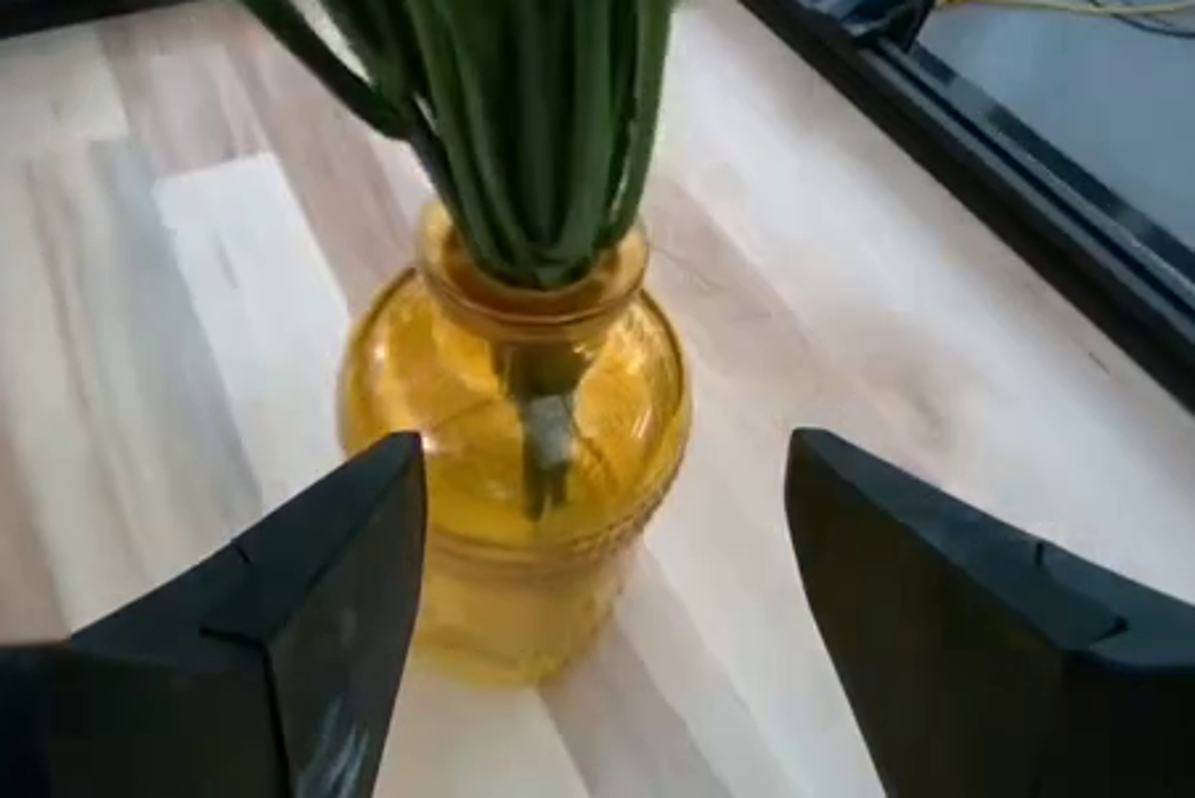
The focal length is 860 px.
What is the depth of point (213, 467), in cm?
23.9
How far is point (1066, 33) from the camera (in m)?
2.07
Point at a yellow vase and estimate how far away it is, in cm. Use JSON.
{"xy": [518, 441], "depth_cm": 14.0}
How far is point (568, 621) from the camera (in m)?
0.19
